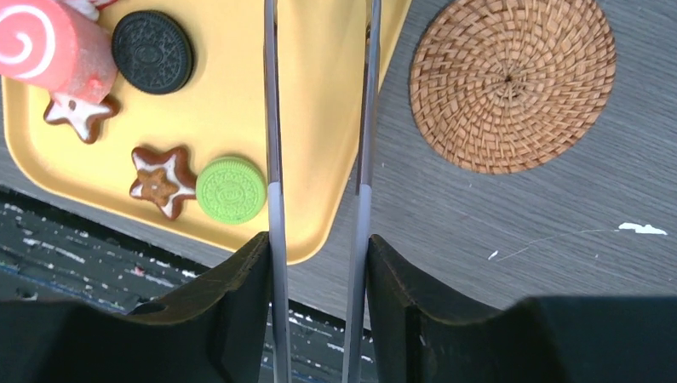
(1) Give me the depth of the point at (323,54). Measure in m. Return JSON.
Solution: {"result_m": 0.210}
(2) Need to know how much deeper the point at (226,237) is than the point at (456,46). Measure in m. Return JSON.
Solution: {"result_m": 0.051}
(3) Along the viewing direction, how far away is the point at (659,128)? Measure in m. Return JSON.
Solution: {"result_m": 0.215}
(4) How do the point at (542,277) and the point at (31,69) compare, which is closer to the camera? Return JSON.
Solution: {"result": "point at (31,69)"}
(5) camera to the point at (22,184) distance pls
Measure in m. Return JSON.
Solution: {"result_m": 0.259}
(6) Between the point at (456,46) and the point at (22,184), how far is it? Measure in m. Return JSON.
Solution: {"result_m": 0.310}
